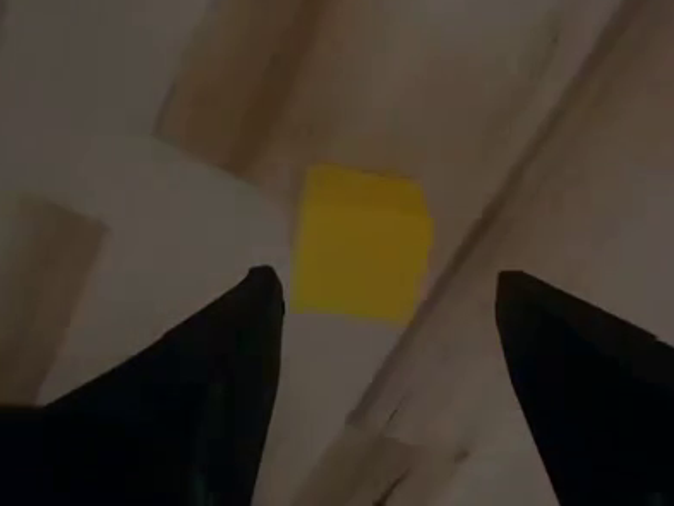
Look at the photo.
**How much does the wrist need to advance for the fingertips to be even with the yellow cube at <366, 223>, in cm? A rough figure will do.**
Approx. 2 cm.

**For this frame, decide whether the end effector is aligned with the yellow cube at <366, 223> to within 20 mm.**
Yep.

